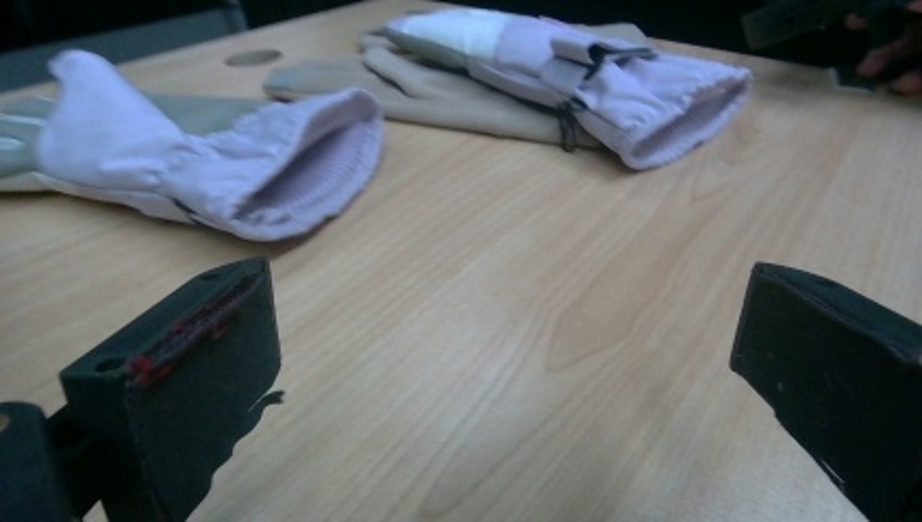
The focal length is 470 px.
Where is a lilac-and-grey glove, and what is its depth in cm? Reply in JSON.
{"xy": [220, 164], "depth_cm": 20.2}
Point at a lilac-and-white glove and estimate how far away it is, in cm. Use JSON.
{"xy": [609, 90], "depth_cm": 24.7}
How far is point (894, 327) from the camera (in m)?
0.063
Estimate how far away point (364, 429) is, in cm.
14.0
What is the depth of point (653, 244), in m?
0.202
